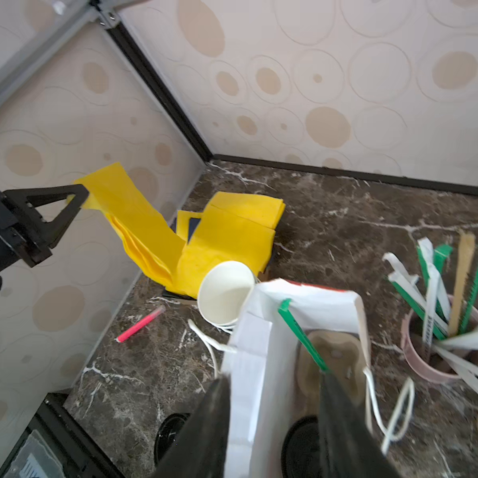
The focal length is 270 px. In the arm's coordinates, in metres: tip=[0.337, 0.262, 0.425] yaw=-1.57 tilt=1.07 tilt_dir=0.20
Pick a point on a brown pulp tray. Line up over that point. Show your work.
Brown pulp tray: at (332, 356)
Going straight down, the gripper lands at: (363, 416)
Error right in the picture ≈ -0.035 m
Error up in the picture ≈ 0.080 m
Picture right, in the arm's axes = (cos(yaw), sin(yaw)) = (cos(-1.57), sin(-1.57)) = (0.001, -1.000)
Picture up, in the arm's axes = (-sin(yaw), cos(yaw)) = (1.000, 0.001)
Move = error right × picture right + error up × picture up = -0.035 × (0.001, -1.000) + 0.080 × (1.000, 0.001) = (0.080, 0.035) m
New position = tip + move = (0.337, 0.262) + (0.080, 0.035) = (0.417, 0.297) m
Length of the move = √(0.080² + 0.035²) = 0.087 m
Lined up already (within 0.02 m)? 0.087 ≥ 0.02, so no
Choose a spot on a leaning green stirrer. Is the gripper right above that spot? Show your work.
Leaning green stirrer: at (300, 330)
Going straight down, the gripper lands at: (363, 416)
Error right in the picture ≈ -0.056 m
Error up in the picture ≈ 0.089 m
Picture right, in the arm's axes = (cos(yaw), sin(yaw)) = (cos(-1.57), sin(-1.57)) = (0.001, -1.000)
Picture up, in the arm's axes = (-sin(yaw), cos(yaw)) = (1.000, 0.001)
Move = error right × picture right + error up × picture up = -0.056 × (0.001, -1.000) + 0.089 × (1.000, 0.001) = (0.089, 0.056) m
New position = tip + move = (0.337, 0.262) + (0.089, 0.056) = (0.426, 0.318) m
Length of the move = √(0.089² + 0.056²) = 0.105 m
Lined up (within 0.02 m)? 0.105 ≥ 0.02, so no
